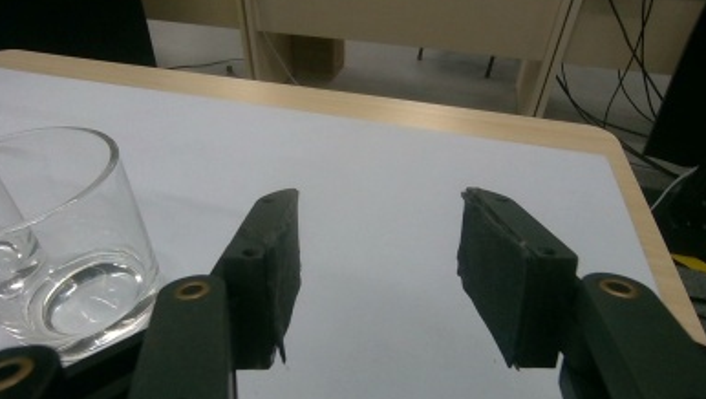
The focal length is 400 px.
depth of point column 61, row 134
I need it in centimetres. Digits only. 17.2
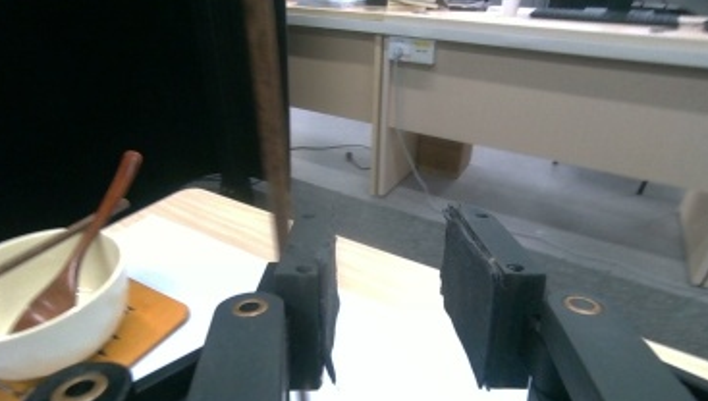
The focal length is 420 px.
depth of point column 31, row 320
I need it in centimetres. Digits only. 29.5
